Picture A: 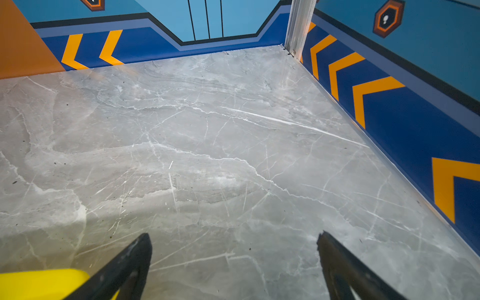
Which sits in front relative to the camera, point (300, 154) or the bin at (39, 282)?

The bin at (39, 282)

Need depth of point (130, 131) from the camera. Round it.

27 centimeters

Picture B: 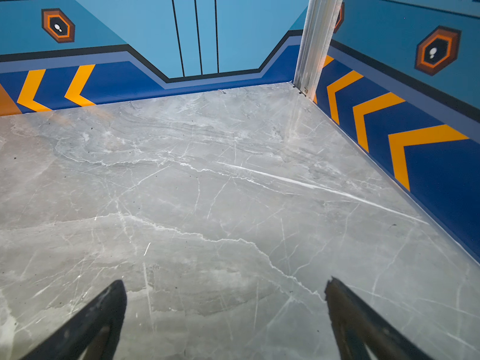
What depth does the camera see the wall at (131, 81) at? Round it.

38 centimeters

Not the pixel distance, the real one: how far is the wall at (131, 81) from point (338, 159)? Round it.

40 centimeters

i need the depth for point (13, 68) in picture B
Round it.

32 centimeters

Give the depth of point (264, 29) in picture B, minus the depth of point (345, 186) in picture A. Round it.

19 centimeters

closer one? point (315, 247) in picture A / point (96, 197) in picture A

Point (315, 247) in picture A

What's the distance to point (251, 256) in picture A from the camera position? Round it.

16 centimeters

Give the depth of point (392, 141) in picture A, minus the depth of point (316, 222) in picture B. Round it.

6 centimeters

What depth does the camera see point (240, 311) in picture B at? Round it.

16 centimeters

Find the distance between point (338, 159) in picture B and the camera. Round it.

28 centimeters

